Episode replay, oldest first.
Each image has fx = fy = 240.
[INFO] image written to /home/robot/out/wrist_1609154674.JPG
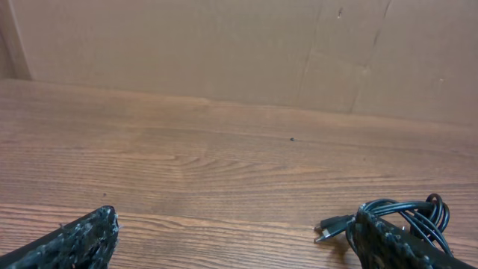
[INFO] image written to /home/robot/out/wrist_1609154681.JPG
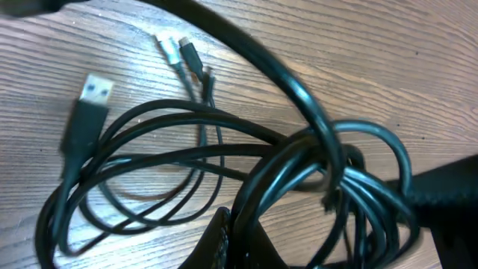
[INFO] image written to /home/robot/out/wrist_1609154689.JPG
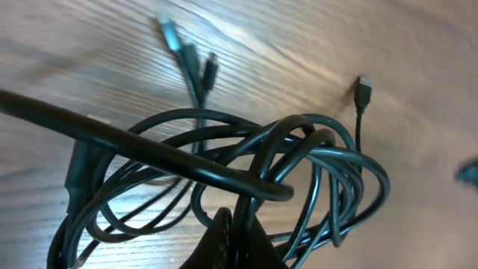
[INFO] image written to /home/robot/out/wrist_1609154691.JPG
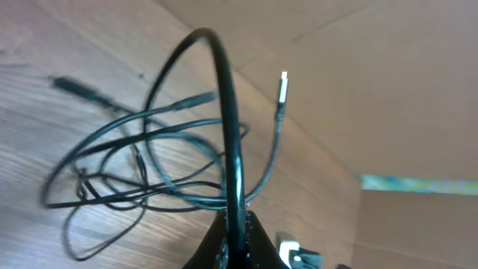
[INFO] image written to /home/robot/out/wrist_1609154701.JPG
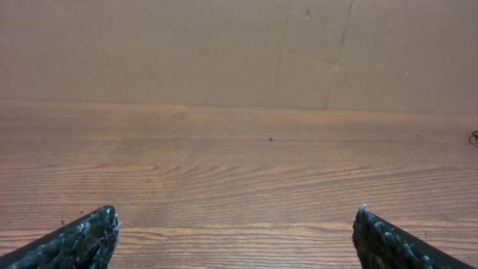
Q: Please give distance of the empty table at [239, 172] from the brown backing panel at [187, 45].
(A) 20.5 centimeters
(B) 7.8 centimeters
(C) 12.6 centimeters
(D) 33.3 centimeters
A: D
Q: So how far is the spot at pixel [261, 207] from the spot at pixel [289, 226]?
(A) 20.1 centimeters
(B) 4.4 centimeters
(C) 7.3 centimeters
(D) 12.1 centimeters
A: B
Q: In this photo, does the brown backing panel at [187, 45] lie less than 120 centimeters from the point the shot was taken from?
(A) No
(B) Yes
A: B
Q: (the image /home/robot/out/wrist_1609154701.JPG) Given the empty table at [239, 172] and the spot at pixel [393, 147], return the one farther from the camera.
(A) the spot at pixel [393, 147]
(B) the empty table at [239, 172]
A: A
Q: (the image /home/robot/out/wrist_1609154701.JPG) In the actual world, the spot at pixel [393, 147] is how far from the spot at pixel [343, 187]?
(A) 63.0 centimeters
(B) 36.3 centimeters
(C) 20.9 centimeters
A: C
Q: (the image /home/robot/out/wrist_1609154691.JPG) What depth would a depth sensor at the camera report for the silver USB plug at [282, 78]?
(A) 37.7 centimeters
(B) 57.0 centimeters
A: B
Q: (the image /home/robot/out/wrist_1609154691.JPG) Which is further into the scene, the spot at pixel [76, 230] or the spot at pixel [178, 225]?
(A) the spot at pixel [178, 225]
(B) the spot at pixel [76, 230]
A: A
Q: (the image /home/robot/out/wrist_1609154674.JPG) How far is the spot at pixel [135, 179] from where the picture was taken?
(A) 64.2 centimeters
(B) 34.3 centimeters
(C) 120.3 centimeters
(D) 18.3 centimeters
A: B
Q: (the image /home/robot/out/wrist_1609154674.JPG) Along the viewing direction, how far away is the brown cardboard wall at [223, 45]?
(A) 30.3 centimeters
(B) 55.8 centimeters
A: B
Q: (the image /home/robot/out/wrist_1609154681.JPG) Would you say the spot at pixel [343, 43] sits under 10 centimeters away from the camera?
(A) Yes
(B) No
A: B
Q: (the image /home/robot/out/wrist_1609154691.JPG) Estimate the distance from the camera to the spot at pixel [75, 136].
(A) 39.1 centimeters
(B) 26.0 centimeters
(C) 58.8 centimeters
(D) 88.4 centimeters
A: A
